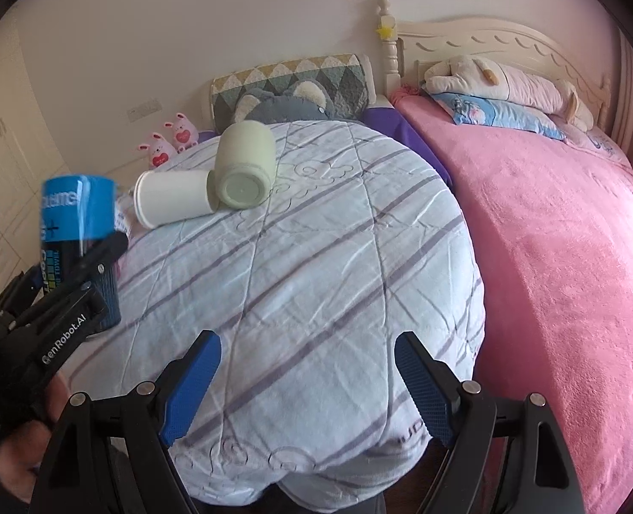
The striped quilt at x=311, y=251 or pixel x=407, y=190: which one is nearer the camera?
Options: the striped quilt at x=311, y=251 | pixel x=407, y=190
the striped quilt at x=311, y=251

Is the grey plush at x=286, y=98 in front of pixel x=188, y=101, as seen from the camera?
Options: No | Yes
Yes

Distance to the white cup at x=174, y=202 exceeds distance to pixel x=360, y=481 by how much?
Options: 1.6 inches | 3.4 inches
3.4 inches

